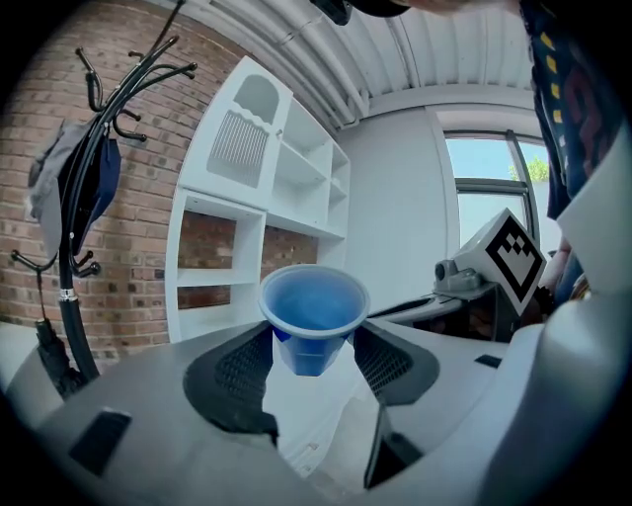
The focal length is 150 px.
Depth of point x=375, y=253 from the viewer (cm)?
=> 119 cm
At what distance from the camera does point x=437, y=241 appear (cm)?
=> 95 cm
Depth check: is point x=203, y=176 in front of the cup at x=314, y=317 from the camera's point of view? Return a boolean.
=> false
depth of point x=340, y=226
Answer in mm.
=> 1087 mm
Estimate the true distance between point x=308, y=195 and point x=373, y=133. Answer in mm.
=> 1154 mm
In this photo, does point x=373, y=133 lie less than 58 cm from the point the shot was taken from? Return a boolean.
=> false
